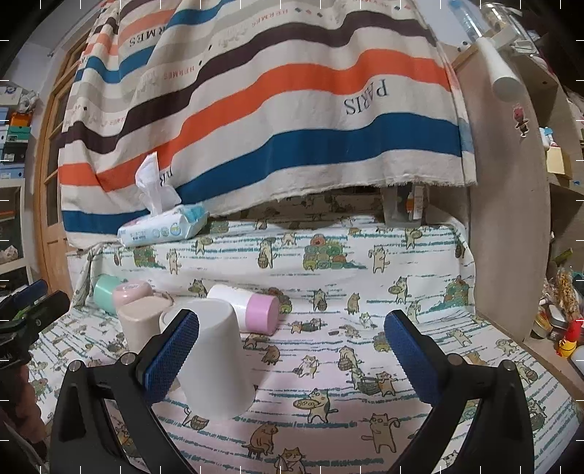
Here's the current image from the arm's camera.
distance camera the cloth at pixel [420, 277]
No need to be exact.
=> Approximately 380 mm.
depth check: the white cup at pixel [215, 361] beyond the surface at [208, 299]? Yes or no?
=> No.
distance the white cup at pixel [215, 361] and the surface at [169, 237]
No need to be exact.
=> Approximately 331 mm.
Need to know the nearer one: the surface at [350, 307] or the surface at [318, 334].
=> The surface at [318, 334].
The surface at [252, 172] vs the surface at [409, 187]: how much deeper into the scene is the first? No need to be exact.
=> Approximately 83 mm.
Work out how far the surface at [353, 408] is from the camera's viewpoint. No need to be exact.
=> Approximately 177 mm.
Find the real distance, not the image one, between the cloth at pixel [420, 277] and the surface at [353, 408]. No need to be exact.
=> Approximately 293 mm.
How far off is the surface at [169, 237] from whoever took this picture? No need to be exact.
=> Approximately 414 mm.
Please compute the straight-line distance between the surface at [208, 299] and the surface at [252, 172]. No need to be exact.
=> Approximately 292 mm.
